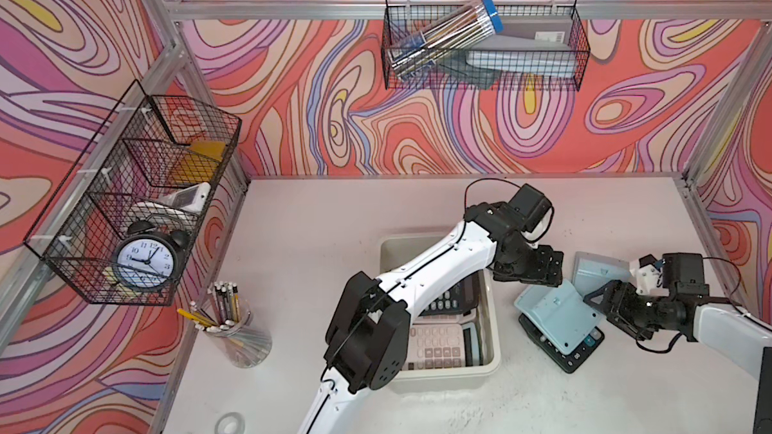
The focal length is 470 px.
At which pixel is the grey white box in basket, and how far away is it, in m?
(538, 45), 0.900 m
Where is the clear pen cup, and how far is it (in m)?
(222, 311), 0.843 m
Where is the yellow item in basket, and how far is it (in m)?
(199, 163), 0.793 m
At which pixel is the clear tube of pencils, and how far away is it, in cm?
(478, 18), 79.2 cm
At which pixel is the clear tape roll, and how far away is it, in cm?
(230, 426), 83.6 cm
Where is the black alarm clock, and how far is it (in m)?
(148, 256), 0.687 m
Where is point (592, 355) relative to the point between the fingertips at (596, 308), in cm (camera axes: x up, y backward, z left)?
-9.0, 0.7, 0.9
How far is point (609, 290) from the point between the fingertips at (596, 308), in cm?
9.2
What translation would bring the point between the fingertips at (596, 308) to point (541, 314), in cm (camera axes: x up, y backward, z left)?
-0.5, 2.4, 11.3
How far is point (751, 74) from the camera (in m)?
1.014
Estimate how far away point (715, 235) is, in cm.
116.7
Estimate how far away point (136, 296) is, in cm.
68.2
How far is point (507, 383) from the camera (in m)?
0.887
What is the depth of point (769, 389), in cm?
47.9
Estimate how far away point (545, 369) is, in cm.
90.1
